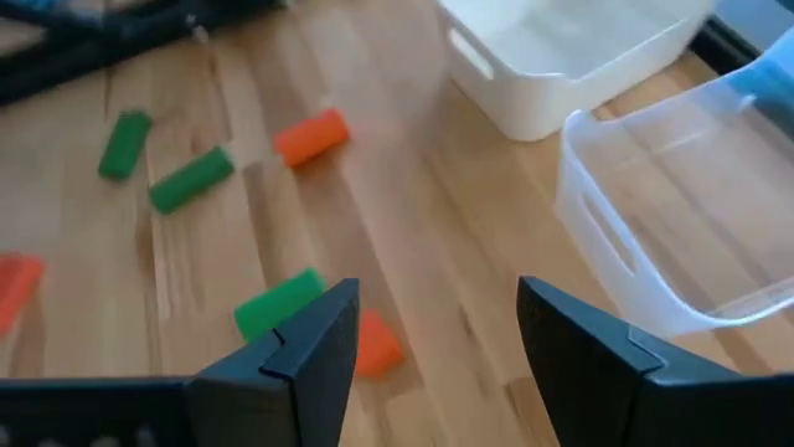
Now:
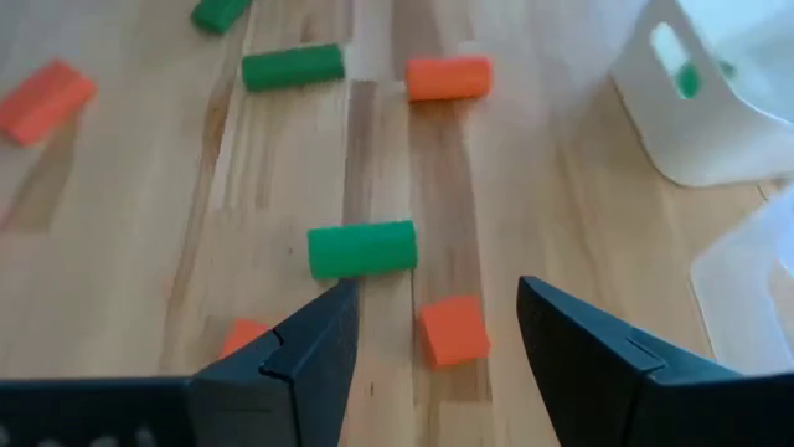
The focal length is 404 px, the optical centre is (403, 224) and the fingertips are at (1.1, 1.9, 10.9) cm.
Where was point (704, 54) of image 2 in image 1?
[480, 45]
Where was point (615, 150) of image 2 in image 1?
[471, 134]
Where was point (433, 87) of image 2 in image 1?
[302, 151]
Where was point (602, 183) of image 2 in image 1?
[467, 168]
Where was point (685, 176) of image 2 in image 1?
[529, 135]
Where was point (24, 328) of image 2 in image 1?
out of view
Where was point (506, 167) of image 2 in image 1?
[385, 189]
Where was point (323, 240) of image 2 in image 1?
[256, 306]
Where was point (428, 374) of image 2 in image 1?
[370, 387]
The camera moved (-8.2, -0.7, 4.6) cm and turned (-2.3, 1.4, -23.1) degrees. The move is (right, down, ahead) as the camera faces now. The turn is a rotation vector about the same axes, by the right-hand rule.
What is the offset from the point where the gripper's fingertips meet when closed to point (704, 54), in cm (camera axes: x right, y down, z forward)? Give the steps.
Same point in image 1: (480, 45)
Lens distortion: small
Corrected for the turn = (480, 45) rotated by (2.3, -1.4, 23.1) degrees = (539, 70)
Disparity in x = 539 - 704 = -165 px
Pixels from centre = 539 - 403 = 136 px
Depth = (focal length * move right - pixels from centre * move ahead) / disparity = (404 * (-8.2) - 136 * 4.6) / (-165) = (-3312.8 - 625.6) / (-165) = -3938.4 / (-165) = 23.9 cm
Right of the camera ~ 18.1 cm
Down from the camera ~ -10.3 cm
Offset = (right, down, depth) - fingertips = (18.1, -10.3, 23.9) - (1.1, 1.9, 10.9) = (17.0, -12.2, 13.0) cm
If I closed now, would that point be between the fingertips? no
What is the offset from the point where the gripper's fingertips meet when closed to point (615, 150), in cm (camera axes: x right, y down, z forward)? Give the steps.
Same point in image 1: (471, 134)
Lens distortion: small
Corrected for the turn = (471, 134) rotated by (2.3, -1.4, 23.1) degrees = (495, 150)
Disparity in x = 495 - 615 = -120 px
Pixels from centre = 495 - 403 = 92 px
Depth = (focal length * move right - pixels from centre * move ahead) / disparity = (404 * (-8.2) - 92 * 4.6) / (-120) = (-3312.8 - 423.2) / (-120) = -3736 / (-120) = 31.1 cm
Right of the camera ~ 16.5 cm
Down from the camera ~ -5.8 cm
Offset = (right, down, depth) - fingertips = (16.5, -5.8, 31.1) - (1.1, 1.9, 10.9) = (15.4, -7.7, 20.2) cm
If I closed now, would that point be between the fingertips? no
